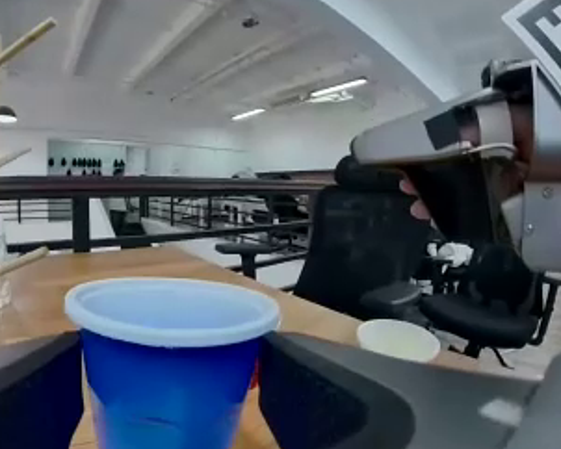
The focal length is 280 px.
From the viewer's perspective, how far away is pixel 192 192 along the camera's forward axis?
1.060 metres

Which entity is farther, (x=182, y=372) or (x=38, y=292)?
(x=38, y=292)

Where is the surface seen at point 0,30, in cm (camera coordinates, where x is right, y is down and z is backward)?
(-392.8, -304.1, -220.4)

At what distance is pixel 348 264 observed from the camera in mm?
1128

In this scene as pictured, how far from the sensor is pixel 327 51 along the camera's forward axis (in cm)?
456.7

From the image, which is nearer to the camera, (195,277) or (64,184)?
(195,277)

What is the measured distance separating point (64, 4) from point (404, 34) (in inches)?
168.25

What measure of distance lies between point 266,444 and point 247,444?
0.049 ft

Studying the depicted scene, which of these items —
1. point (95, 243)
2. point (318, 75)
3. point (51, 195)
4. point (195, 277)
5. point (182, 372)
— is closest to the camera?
point (182, 372)

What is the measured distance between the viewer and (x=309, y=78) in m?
5.594

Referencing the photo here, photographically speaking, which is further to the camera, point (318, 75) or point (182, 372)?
point (318, 75)

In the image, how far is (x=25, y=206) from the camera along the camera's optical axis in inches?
168.91

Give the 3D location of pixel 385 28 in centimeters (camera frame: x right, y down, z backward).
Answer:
(106.2, -168.5, -230.6)

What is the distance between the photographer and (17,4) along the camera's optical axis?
1.932 metres

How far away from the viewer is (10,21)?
2.129 meters

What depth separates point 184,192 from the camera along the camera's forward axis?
1.035 metres

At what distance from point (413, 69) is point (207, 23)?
2.866 metres

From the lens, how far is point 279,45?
13.850 feet

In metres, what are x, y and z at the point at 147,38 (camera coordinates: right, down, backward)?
(-2.038, -3.246, -3.818)

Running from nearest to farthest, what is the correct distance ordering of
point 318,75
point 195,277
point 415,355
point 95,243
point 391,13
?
point 415,355, point 195,277, point 95,243, point 391,13, point 318,75

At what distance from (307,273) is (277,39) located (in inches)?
170.23

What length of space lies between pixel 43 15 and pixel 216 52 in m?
3.011

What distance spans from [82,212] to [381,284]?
104.9 centimetres
